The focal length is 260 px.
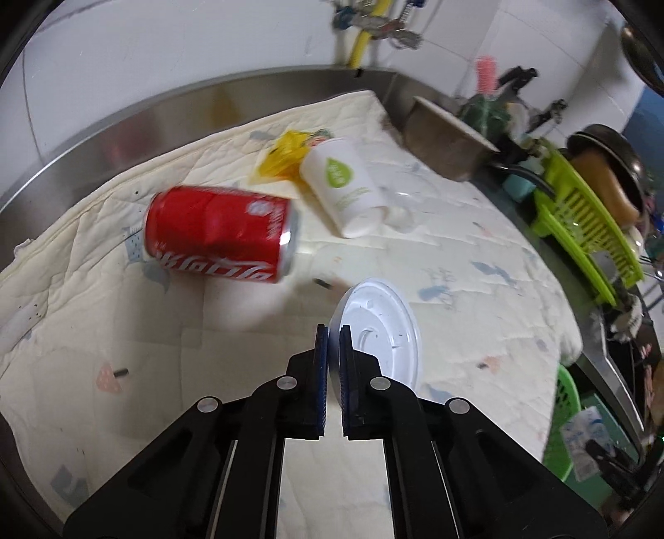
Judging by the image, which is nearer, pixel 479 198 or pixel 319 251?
pixel 319 251

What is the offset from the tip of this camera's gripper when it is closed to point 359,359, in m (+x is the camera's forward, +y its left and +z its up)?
(-0.037, -0.010, 0.000)

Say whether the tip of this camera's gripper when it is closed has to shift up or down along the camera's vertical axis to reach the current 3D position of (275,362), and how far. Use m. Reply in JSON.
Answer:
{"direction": "down", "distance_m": 0.032}

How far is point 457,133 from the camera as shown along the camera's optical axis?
33.0 cm

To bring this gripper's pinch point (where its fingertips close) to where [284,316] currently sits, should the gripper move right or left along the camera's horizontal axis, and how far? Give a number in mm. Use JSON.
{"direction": "left", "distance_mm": 38}

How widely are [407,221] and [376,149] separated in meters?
0.168

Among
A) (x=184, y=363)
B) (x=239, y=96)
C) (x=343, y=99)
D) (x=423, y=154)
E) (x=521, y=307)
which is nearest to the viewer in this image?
(x=184, y=363)

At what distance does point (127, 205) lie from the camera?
0.507ft

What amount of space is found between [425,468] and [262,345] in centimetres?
15.0

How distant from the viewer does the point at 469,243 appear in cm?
30.9

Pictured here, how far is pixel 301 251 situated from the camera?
22.8cm

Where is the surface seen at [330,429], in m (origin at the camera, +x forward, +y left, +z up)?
(0.151, 0.003, -0.112)

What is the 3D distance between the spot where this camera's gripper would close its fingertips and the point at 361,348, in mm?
27

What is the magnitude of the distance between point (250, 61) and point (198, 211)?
0.195 metres

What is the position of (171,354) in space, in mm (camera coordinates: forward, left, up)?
(147, 116, -62)

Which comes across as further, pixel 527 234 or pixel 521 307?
pixel 527 234

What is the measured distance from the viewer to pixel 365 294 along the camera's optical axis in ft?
0.528

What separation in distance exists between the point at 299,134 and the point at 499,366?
12.70 inches

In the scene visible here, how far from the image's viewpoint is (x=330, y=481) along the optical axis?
0.419 ft

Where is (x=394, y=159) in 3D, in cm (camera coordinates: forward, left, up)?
(38.4, -9.8, 17.7)

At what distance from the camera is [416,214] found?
31.0 centimetres

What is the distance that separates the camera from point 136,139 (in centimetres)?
13.8

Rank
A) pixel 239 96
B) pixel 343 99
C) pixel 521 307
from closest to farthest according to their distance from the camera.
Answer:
pixel 239 96 < pixel 521 307 < pixel 343 99

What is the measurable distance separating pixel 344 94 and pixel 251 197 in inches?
12.35

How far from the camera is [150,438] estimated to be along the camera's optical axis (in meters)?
0.107

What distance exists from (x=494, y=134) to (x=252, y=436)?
695mm

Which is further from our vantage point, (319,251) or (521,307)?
(521,307)
